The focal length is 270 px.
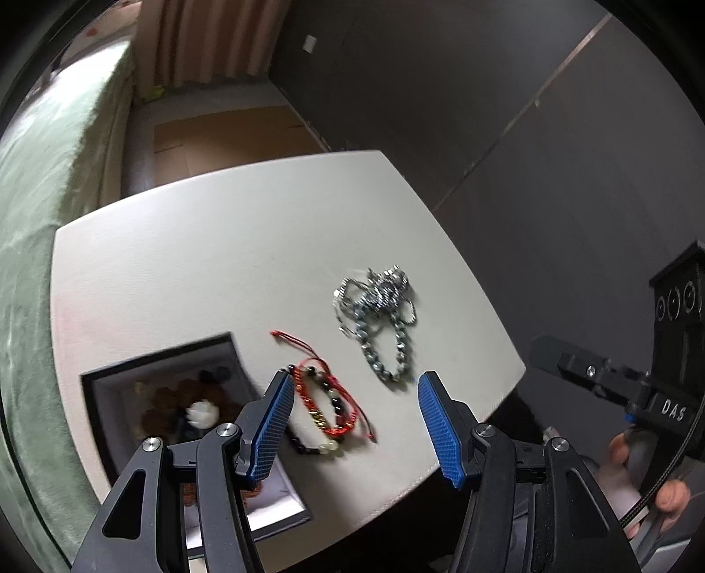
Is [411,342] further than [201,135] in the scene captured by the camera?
No

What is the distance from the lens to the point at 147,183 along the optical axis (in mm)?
657

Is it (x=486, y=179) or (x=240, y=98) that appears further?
(x=240, y=98)

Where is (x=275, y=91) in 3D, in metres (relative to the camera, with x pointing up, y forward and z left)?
(1.198, 1.119, 0.443)

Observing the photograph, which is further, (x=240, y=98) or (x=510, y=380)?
(x=240, y=98)

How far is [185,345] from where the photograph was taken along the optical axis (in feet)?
0.41

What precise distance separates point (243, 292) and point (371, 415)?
0.14 m

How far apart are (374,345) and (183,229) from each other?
0.666 feet

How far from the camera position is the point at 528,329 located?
592 millimetres

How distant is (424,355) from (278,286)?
0.14 m

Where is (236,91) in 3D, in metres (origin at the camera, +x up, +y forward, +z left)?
(1.145, 1.012, 0.631)

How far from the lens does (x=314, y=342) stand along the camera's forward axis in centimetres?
21.3

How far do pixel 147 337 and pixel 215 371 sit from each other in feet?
0.25

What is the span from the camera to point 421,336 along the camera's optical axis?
0.25 metres

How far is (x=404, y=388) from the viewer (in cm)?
22.4

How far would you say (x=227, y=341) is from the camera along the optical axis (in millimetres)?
138

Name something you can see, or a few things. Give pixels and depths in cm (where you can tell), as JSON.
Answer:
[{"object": "dark wall", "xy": [529, 132], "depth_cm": 41.1}, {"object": "black jewelry box", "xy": [110, 388]}, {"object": "white table", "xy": [220, 247], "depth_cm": 21.4}, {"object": "brown bead bracelet", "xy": [163, 408]}, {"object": "green bed", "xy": [27, 212]}, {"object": "silver bead necklace", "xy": [381, 318]}]

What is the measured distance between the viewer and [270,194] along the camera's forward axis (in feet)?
0.83
